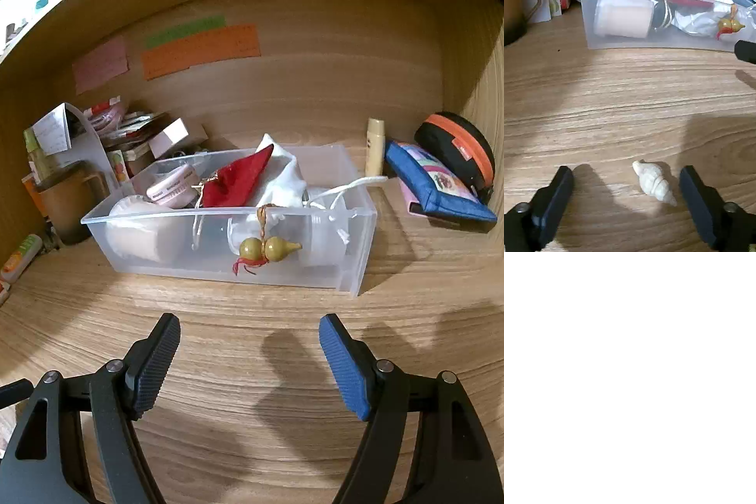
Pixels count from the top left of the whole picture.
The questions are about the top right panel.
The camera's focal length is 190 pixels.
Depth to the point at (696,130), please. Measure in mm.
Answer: 153 mm
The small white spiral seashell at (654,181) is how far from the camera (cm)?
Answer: 11.8 cm
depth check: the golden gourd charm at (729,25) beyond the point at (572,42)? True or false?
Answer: False
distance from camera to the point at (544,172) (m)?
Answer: 0.125 m
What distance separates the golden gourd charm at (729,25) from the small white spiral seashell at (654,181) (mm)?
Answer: 204 mm
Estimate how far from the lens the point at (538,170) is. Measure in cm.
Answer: 12.5 cm
